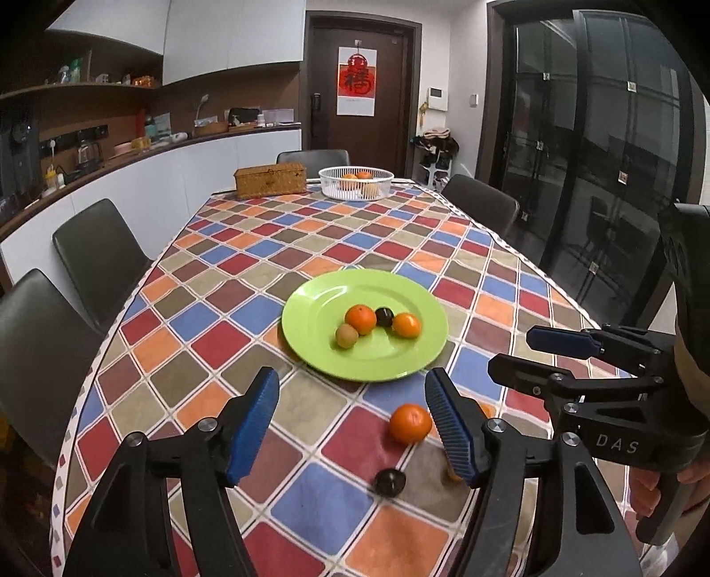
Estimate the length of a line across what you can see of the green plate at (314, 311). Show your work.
Real size ≈ 21.5 cm
Opposite edges: (282, 325), (447, 325)
Apparent size = 447 − 282 = 165 px
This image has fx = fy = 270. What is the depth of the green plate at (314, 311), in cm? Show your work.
Depth = focal length × real size / apparent size = 270 × 21.5 / 165 = 35.2 cm
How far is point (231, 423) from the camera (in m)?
0.08
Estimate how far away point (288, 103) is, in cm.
165.3
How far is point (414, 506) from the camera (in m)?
0.18
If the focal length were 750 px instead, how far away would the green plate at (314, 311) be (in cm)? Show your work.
Depth = focal length × real size / apparent size = 750 × 21.5 / 165 = 97.7 cm
